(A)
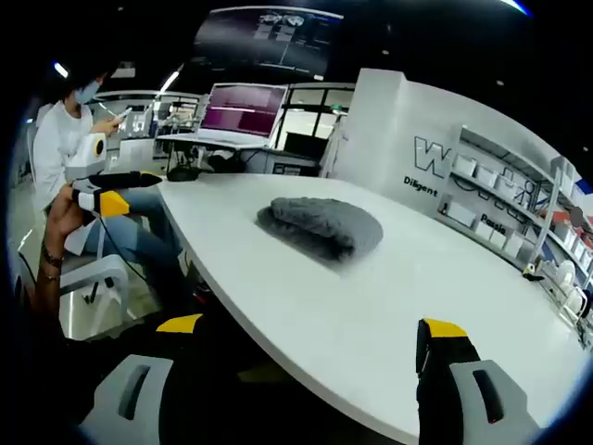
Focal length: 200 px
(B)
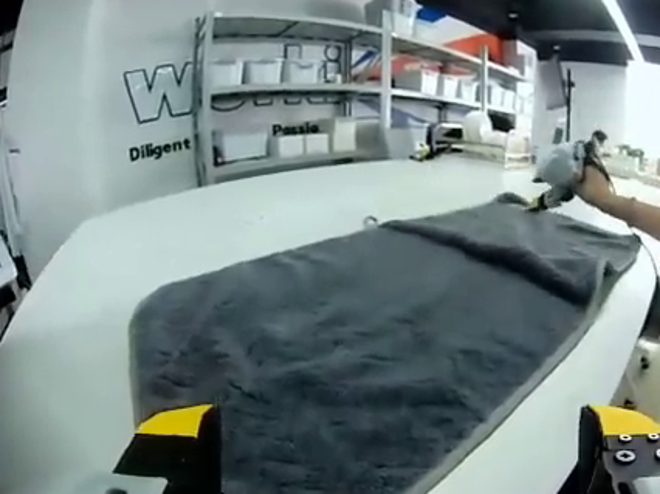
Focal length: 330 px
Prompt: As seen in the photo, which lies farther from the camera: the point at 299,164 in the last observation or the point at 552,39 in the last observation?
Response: the point at 552,39 in the last observation

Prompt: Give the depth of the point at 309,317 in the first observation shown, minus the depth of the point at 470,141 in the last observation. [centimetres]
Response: -120.5 cm

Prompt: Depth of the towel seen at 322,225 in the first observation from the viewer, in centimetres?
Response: 28.2 cm

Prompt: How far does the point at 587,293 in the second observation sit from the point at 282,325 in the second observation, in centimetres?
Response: 29.1 cm

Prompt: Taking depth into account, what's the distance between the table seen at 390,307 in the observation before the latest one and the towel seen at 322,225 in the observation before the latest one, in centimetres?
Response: 14.8 cm

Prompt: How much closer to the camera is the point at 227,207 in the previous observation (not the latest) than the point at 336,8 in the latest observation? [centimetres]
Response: 236.7 cm

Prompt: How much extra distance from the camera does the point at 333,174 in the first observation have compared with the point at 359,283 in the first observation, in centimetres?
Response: 272.3 cm

